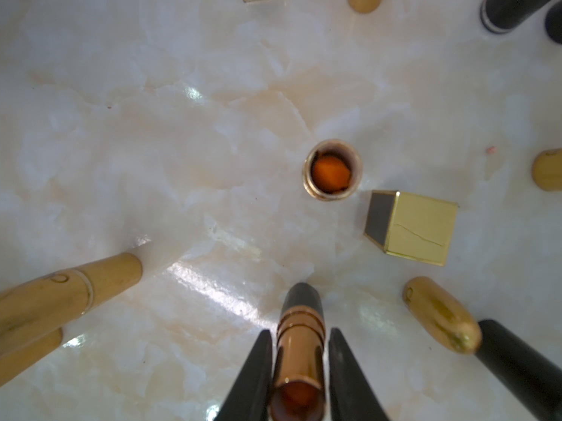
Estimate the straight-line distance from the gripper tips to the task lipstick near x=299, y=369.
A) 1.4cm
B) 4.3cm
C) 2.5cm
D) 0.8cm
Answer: C
